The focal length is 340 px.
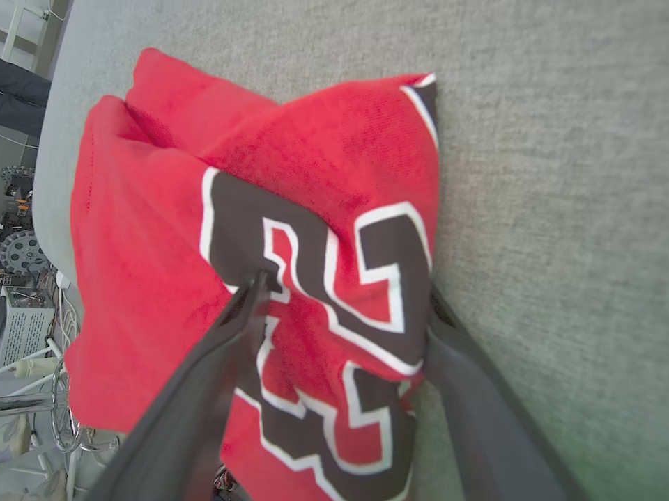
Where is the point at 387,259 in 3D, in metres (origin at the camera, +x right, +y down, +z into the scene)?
(0.013, 0.002, 0.085)

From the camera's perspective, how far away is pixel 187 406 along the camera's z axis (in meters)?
0.064

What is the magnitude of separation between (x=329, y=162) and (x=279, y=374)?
64 mm

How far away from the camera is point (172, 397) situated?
6.4 cm

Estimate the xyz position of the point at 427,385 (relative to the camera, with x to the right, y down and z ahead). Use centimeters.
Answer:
(2.4, 3.4, 8.8)

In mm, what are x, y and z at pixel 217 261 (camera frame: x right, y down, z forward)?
(-37, 3, 109)

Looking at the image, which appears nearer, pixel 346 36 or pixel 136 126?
pixel 346 36

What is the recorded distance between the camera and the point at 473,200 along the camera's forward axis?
0.078 meters

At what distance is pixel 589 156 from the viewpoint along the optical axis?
2.58 inches

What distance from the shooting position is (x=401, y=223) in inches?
3.32

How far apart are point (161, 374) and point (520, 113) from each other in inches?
6.14

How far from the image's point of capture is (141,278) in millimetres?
147

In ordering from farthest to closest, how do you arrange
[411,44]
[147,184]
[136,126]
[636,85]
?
[136,126] > [147,184] > [411,44] > [636,85]

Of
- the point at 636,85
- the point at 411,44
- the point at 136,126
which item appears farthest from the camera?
the point at 136,126

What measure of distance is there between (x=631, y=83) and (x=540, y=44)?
0.018 meters

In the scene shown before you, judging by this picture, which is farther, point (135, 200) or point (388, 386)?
point (135, 200)

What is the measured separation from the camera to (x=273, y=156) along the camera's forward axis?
0.098 meters

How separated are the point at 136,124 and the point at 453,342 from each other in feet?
0.542

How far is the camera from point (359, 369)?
92 millimetres

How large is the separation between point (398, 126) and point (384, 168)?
0.034ft

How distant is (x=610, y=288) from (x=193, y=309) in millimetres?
128

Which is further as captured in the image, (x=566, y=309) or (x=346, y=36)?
(x=346, y=36)

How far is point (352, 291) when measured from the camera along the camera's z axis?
3.49 inches
